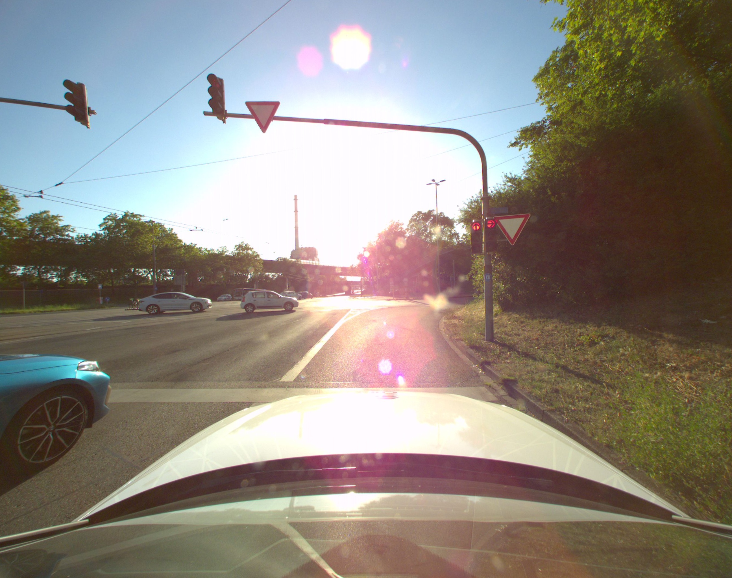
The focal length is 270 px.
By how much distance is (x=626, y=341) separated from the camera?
4926mm

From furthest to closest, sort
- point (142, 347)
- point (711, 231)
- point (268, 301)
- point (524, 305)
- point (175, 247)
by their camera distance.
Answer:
point (175, 247), point (268, 301), point (524, 305), point (142, 347), point (711, 231)

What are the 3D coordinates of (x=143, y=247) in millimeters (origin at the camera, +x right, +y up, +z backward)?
(-45526, 7909, -54822)

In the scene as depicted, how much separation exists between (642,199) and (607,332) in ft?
11.5

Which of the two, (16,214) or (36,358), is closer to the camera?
(36,358)

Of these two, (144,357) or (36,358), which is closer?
(36,358)

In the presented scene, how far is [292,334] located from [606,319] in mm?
8706

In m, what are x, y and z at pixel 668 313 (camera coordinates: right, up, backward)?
(5.57, -0.49, -5.12)

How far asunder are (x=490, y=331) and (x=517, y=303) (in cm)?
364

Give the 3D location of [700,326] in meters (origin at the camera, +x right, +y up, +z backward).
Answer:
(5.29, -0.62, -4.39)

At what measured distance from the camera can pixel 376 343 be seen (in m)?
7.49

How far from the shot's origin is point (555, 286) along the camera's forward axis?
26.2 ft

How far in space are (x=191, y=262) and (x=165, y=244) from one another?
5919 millimetres

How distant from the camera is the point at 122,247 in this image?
5283cm

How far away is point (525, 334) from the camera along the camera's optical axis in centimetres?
695

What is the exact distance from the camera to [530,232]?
28.0ft

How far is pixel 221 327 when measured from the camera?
454 inches

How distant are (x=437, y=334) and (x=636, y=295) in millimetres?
4937

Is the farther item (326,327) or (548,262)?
(326,327)

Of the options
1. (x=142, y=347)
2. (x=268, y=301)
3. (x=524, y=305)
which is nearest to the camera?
(x=142, y=347)

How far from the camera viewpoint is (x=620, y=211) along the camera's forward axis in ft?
23.1

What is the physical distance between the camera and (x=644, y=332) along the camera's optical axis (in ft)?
16.4

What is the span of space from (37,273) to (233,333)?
66892 mm
